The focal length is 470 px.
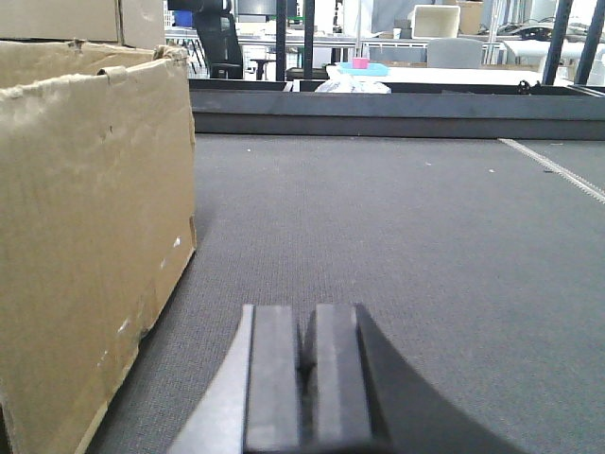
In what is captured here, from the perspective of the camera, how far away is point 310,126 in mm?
920

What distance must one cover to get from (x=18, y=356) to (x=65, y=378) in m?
0.046

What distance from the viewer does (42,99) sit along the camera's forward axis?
0.198 meters

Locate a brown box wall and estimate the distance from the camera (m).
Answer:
(86, 237), 0.242 m

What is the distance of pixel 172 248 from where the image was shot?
1.299ft

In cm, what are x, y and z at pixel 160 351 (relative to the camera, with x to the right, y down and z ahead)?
(-10.2, 10.0, 34.0)

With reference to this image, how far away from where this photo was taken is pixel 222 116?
2.990ft

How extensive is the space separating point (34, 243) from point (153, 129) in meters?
0.150

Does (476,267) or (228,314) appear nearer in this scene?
(228,314)

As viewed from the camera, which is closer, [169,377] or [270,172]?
[169,377]

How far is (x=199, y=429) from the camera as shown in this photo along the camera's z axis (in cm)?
7.3

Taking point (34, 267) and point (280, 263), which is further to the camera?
point (280, 263)

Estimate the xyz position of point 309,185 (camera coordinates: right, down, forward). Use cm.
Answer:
(1.1, -3.9, 66.3)

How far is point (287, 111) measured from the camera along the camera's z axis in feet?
2.960

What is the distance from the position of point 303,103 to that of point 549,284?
1.912ft

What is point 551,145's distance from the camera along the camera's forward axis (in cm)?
89.1

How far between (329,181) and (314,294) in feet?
0.979

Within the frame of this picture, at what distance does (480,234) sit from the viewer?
53.0 cm
